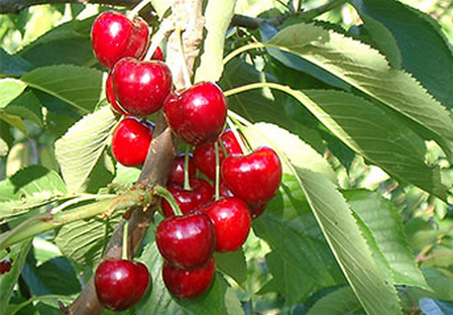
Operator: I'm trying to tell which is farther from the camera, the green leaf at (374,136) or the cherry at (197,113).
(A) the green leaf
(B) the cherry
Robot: (A)
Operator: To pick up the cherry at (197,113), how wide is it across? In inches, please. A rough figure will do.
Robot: 1 inch
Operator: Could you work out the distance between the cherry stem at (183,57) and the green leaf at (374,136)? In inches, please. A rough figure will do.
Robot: 5 inches
